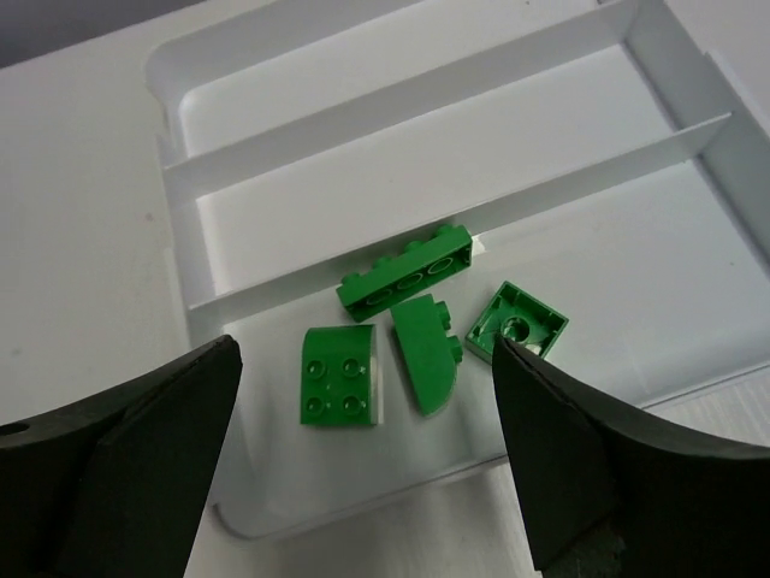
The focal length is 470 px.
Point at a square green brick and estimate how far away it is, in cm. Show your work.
Pixel: (514, 313)
Edge pixels: (483, 311), (546, 353)
Span in the image = sqrt((546 - 483)^2 + (353 - 311)^2) = 76 px
Actual span ≈ 3.2 cm
Distance = focal length * actual span / span in the image = 470 * 3.2 / 76 = 19.8 cm
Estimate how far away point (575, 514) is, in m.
0.09
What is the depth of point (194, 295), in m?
0.23
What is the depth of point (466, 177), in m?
0.25
